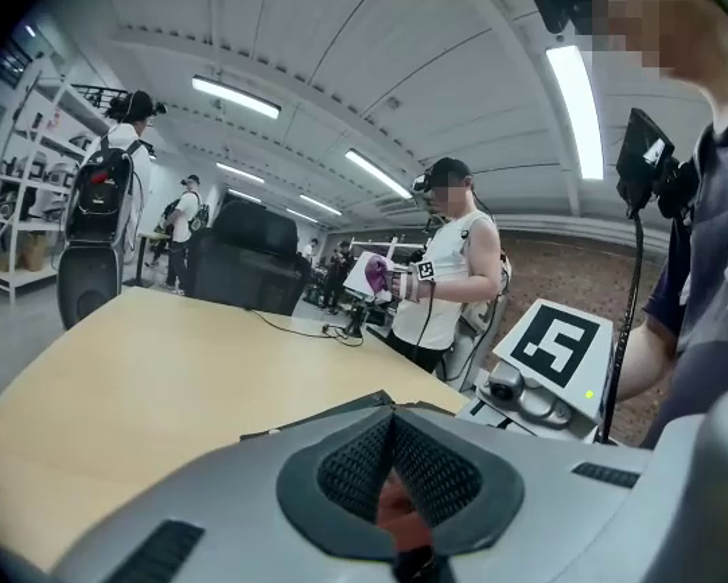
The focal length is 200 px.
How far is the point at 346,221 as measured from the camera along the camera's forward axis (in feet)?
17.541

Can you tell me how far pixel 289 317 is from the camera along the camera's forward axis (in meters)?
0.845

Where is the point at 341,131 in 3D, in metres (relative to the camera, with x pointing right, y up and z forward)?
(-0.383, 2.319, 2.580)

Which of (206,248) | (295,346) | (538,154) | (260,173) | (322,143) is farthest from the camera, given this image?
(260,173)

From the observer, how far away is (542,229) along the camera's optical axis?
82.88 inches

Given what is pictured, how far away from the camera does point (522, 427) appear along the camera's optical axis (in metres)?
0.100

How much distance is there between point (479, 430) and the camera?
2.76 inches

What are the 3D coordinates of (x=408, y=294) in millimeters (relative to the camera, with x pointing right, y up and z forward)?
(153, -8, 690)

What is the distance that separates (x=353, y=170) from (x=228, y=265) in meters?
3.637

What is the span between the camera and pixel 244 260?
0.793m

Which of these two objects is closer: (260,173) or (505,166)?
(505,166)

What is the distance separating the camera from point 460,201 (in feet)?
2.472

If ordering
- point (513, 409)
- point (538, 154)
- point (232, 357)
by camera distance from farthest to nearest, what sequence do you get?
point (538, 154), point (232, 357), point (513, 409)

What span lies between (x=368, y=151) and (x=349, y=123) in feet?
2.289

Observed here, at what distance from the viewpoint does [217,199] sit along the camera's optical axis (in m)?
5.012

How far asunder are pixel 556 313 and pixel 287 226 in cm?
91.9

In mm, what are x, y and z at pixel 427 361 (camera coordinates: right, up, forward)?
(265, -296, 798)

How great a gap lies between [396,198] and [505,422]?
444.5 cm

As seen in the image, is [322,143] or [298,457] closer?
[298,457]

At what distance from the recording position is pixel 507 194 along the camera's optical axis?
2.426 meters

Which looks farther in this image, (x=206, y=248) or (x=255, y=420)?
(x=206, y=248)

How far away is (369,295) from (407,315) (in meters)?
0.194

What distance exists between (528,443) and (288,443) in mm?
97
